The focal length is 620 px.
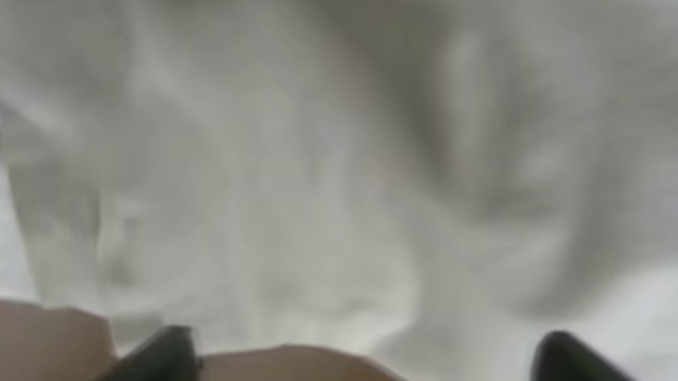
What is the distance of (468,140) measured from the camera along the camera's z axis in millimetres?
154

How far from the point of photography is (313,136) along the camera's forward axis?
160 millimetres

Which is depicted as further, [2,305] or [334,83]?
[2,305]

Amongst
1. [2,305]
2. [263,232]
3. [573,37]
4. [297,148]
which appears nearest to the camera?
[573,37]

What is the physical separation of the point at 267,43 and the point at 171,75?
28 millimetres

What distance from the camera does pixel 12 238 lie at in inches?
9.28

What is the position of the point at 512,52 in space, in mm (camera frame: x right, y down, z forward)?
(40, -32, 141)

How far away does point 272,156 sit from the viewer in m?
0.166

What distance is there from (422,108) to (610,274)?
0.070m

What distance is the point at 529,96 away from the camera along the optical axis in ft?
0.475

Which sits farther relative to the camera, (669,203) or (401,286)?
(401,286)

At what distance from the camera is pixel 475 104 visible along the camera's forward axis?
0.148m

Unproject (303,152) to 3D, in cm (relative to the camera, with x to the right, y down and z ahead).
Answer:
(-0.9, -1.0, 16.4)

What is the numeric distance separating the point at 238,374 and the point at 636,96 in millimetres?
174

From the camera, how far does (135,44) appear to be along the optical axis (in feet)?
0.515

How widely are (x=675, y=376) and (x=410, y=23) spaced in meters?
0.129

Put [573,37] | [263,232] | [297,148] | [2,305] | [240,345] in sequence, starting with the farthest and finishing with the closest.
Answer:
[2,305] → [240,345] → [263,232] → [297,148] → [573,37]

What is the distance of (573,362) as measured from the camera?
0.264 ft

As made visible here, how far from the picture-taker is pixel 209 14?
5.90 inches

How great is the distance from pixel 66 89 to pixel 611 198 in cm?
14.7

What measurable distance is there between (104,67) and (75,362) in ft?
0.523

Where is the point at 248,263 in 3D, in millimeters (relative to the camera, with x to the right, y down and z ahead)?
(-27, 22, 193)

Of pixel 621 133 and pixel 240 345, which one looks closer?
pixel 621 133
